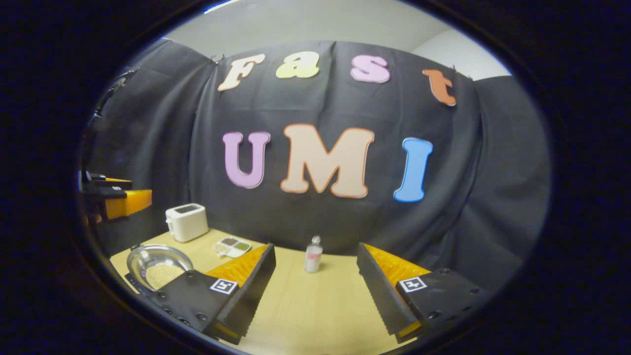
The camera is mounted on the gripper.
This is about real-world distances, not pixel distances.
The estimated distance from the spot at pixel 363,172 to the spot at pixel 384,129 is 22.6 cm.
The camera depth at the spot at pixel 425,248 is 61.9 cm.
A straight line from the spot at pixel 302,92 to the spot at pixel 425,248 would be 104.9 cm long.
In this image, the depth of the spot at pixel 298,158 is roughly 64.1 cm.
